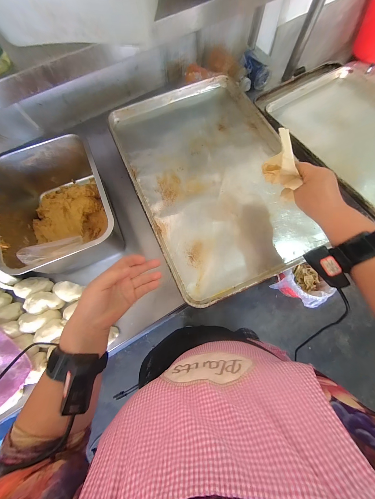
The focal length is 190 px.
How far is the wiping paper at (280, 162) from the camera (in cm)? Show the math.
Endpoints: (278, 129), (295, 190)
Physical span ≈ 11.4 cm
Span in the image = √((295 − 278)² + (190 − 129)²) = 63 px
Depth = focal length × physical span / span in the image = 190 × 11.4 / 63 = 34.4 cm
